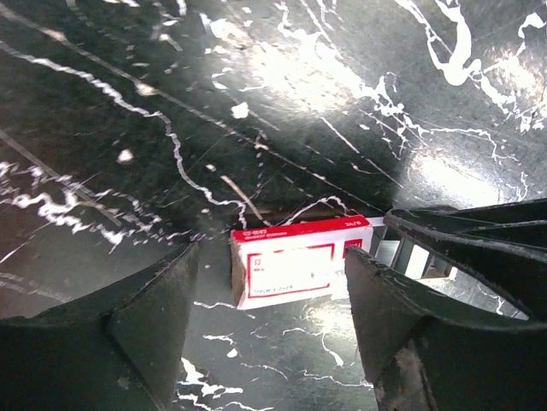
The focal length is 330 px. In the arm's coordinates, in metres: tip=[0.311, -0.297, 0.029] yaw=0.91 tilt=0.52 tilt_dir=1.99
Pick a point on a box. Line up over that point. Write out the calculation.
Box: pixel (285, 263)
Where the gripper would land: (268, 248)
Gap right in the picture ~ 0.009 m
Gap up in the picture ~ -0.010 m
Picture right, in the arm's axes = (cos(yaw), sin(yaw)) = (cos(0.91), sin(0.91)) = (0.614, 0.790)
Picture up, in the arm's axes = (-sin(yaw), cos(yaw)) = (-0.790, 0.614)
Move = gap right * picture right + gap up * picture up = 0.009 * (0.614, 0.790) + (-0.010) * (-0.790, 0.614) = (0.013, 0.001) m
Target = tip + move = (0.311, -0.297) + (0.013, 0.001) = (0.324, -0.296) m
Length of the move = sqrt(0.013**2 + 0.001**2) = 0.013 m
Lined up before moving (within 0.02 m)? 0.013 < 0.02, so yes
